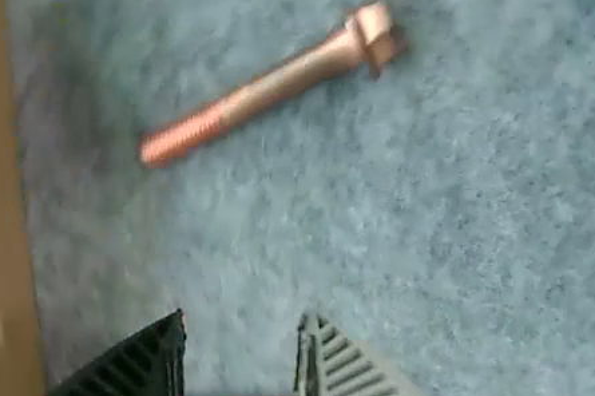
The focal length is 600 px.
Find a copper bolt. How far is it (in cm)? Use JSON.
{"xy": [369, 38], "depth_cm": 14.5}
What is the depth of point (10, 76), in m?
0.180
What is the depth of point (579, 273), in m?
0.164
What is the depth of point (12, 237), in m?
0.185
